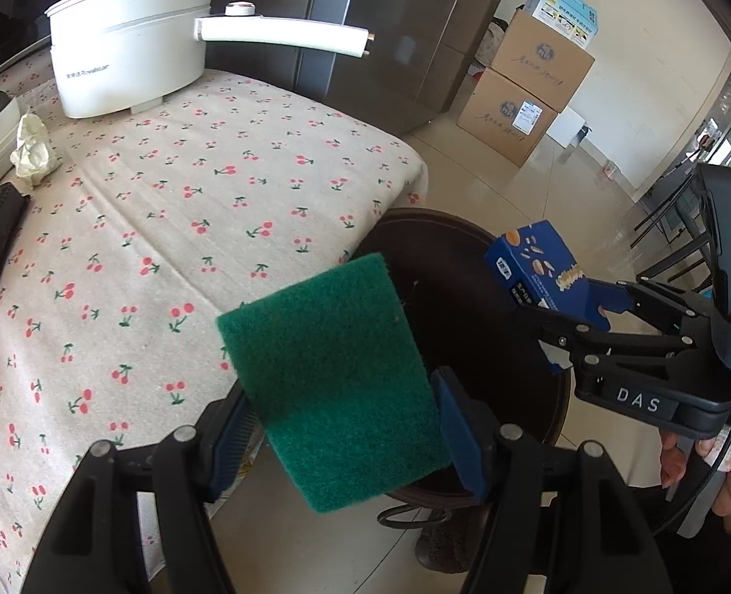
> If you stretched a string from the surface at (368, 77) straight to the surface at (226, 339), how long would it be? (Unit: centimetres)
They're about 55.3 cm apart.
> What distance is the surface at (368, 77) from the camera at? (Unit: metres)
I'd say 0.456 m.
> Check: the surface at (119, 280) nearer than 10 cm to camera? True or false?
False
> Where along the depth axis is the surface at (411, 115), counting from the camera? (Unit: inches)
Its depth is about 30.1 in.
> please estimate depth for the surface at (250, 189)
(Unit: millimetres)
206 mm, roughly.
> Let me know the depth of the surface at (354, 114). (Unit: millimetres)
Estimated at 521 mm.
